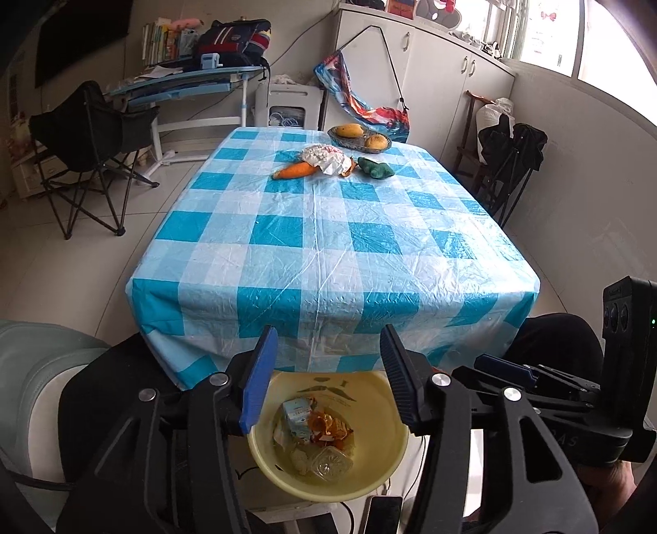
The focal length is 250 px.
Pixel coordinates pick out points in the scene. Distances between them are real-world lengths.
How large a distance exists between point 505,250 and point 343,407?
41.1cm

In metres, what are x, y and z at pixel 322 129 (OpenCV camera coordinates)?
(-0.027, -0.768, 1.266)

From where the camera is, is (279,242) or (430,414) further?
(279,242)

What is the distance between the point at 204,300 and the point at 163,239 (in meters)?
0.096

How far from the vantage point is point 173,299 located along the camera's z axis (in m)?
0.189

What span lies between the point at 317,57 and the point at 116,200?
4.472 ft

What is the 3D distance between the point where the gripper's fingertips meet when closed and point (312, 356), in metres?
0.135

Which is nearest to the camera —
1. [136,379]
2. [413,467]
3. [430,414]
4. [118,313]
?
[430,414]

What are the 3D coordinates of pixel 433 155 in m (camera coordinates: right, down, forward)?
(0.674, -0.708, 1.399)

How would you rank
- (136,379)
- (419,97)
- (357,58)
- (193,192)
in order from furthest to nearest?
(419,97) → (357,58) → (193,192) → (136,379)

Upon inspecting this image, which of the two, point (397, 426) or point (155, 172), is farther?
point (155, 172)

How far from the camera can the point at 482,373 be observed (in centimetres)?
12.4

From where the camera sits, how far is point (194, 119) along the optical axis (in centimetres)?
123.3

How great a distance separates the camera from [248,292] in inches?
7.84

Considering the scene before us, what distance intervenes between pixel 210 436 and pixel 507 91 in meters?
1.934

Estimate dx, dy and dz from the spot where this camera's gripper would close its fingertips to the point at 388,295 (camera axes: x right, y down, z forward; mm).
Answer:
(54, -10, 87)

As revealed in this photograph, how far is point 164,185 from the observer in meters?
1.089

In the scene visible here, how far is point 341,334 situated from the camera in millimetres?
232

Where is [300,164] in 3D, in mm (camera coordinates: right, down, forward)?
(-39, -150, 350)

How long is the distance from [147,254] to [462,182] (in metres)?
1.646

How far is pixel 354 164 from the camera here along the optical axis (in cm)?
40.0

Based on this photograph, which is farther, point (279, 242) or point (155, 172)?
point (155, 172)

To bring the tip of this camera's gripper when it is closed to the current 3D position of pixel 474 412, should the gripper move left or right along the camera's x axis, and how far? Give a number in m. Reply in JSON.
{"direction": "right", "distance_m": 0.046}

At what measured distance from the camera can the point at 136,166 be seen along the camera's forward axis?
1.183 metres

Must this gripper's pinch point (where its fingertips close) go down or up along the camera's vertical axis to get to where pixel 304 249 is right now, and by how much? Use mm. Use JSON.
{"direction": "up", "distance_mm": 52}

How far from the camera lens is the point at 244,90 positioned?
1025 mm

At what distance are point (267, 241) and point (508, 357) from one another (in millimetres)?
373
